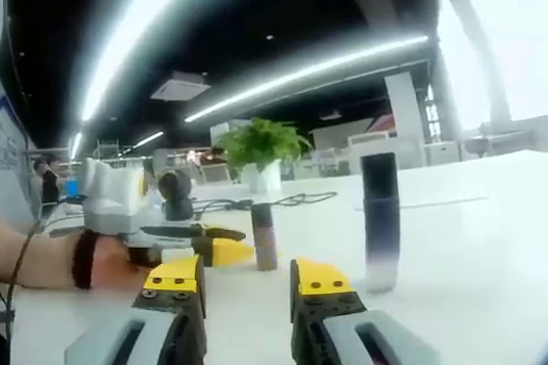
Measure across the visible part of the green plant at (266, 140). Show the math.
True size ~ 30.4 cm
Opposite edges: (226, 155), (296, 131)
Size in pixels = sqrt((296 - 226)**2 + (155 - 131)**2) = 74 px
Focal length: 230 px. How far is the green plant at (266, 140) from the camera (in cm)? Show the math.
Distance from the camera = focal length * true size / size in pixels = 230 * 30.4 / 74 = 94.5 cm
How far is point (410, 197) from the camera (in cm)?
41.4
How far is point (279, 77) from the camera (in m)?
4.100
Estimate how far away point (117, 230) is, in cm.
18.9
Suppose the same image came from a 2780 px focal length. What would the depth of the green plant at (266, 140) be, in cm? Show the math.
Distance from the camera = focal length * true size / size in pixels = 2780 * 30.4 / 74 = 1142.1 cm
